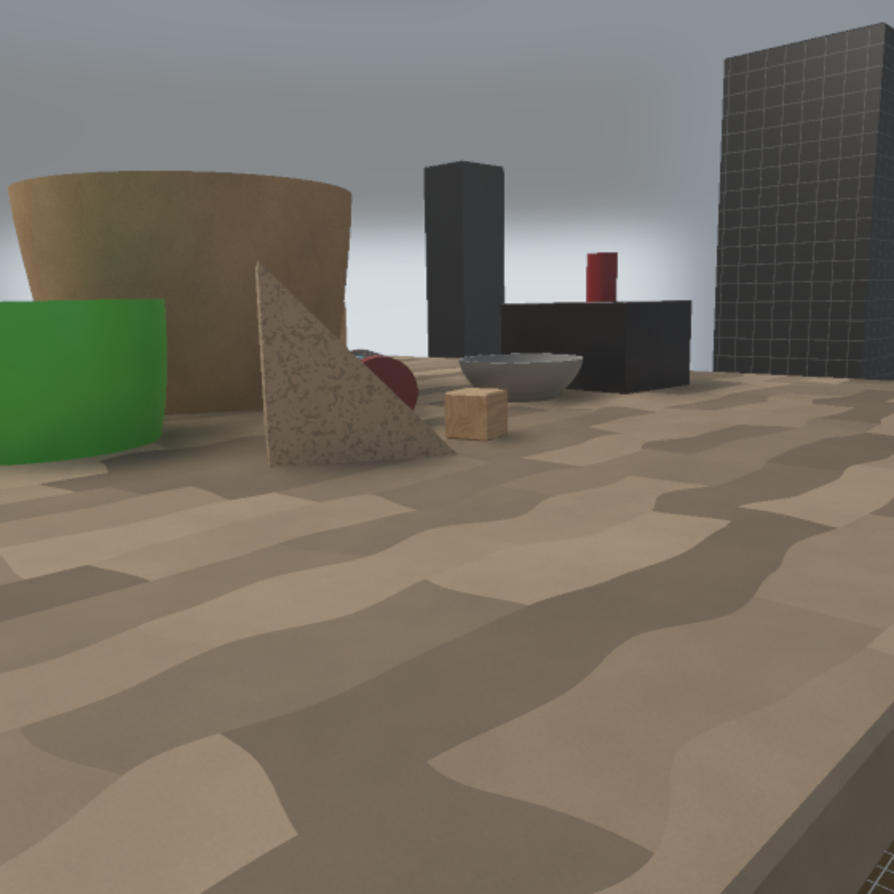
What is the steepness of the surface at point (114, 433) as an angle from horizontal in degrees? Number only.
79
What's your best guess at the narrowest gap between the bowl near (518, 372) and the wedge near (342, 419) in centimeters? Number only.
11.5
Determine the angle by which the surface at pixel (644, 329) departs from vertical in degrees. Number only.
0
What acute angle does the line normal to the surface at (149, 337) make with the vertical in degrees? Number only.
88
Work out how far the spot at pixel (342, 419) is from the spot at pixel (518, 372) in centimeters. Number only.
22.1
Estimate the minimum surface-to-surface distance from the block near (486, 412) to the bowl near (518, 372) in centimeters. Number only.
11.7
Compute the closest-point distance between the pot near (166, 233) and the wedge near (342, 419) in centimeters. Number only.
10.8
